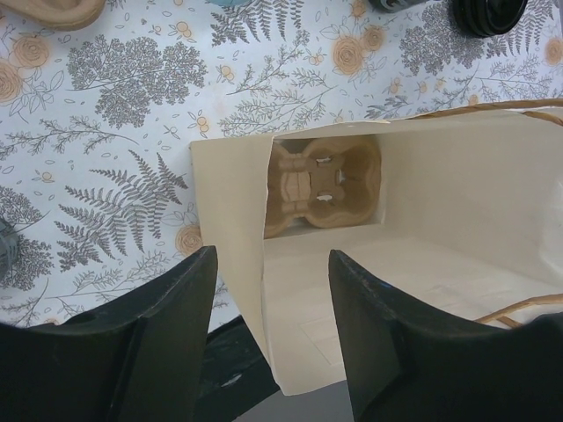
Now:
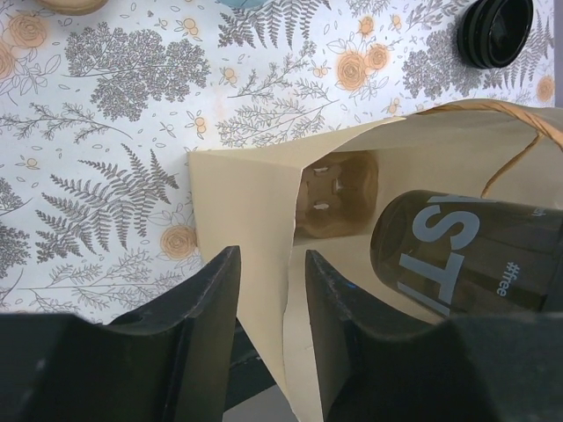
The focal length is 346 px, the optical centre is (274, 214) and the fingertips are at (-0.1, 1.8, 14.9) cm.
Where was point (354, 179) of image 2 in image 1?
[357, 170]
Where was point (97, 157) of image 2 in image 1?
[107, 165]
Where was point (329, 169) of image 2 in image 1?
[332, 159]
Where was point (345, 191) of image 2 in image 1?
[348, 182]
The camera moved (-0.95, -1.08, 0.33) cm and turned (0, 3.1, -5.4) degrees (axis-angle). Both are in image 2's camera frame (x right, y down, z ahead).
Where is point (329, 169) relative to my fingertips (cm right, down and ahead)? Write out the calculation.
Match in image 1: (332, 159)
Lens distortion: small, but the parallax is too slight for a reliable depth
Estimated depth ≈ 37.7 cm
Right of the camera = (x − centre x) × depth / focal length = (329 − 274) × 37.7 / 346 = 6.0 cm
Down from the camera = (y − centre y) × depth / focal length = (169 − 214) × 37.7 / 346 = -4.9 cm
Offset = (right, down, depth) − fingertips = (6.0, -4.9, 37.7) − (-0.1, 1.8, 14.9) = (6.1, -6.7, 22.8) cm
Is that point where the fingertips would close? no
